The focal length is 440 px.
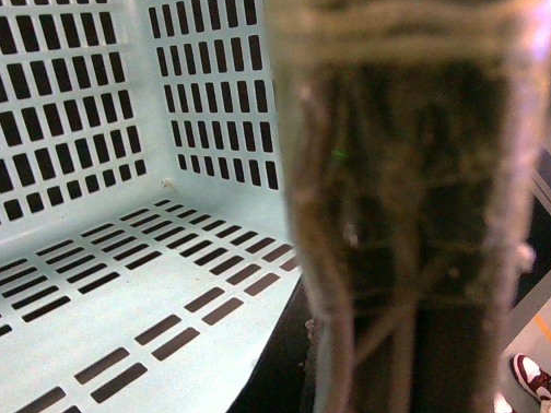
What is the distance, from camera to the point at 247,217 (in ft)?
1.000

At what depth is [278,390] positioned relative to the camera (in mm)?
70

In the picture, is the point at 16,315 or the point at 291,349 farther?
the point at 16,315

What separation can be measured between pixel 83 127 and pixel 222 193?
0.108m

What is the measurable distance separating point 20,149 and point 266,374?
28.3cm

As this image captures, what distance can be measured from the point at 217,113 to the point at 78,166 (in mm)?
110

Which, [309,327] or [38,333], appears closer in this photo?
[309,327]

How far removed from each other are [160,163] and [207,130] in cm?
5.6

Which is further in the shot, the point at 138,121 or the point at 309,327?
the point at 138,121

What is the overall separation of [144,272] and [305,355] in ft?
0.687

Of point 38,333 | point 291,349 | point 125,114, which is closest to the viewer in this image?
point 291,349

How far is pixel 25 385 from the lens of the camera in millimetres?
197

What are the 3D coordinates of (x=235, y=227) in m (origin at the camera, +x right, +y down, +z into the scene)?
(-0.027, 0.015, 0.302)

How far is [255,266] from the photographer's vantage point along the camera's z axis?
0.264 meters

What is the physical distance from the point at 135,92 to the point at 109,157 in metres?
0.053

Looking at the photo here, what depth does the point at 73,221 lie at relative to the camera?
1.051ft

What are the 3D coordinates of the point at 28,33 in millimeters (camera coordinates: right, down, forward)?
(-152, -107, 270)

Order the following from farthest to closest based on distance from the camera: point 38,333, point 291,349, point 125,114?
point 125,114
point 38,333
point 291,349

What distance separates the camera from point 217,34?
282mm

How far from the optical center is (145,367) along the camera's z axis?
0.200 meters

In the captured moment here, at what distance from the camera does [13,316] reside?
0.240m

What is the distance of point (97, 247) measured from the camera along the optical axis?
0.294m

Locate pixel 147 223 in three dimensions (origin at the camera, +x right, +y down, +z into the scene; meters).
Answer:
(-0.094, 0.012, 0.322)
